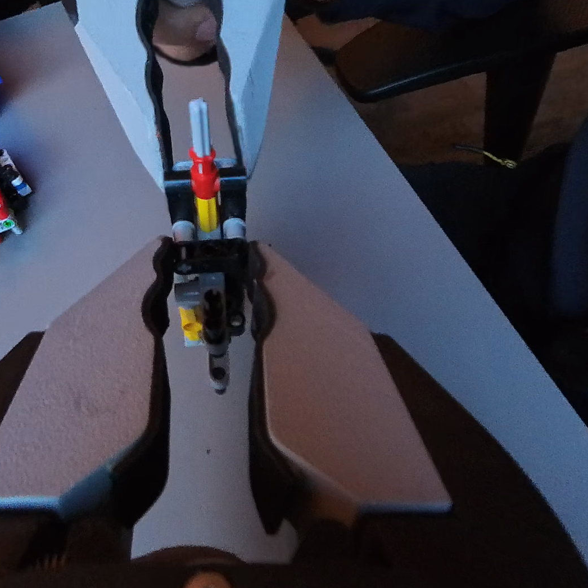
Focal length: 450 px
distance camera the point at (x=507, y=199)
38.6 centimeters
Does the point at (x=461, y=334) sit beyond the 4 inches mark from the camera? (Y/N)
Y
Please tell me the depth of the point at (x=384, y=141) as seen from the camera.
128.3 centimeters
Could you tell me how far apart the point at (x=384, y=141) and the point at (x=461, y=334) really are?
115.6 centimeters
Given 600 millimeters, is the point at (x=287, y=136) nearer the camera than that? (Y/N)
Y
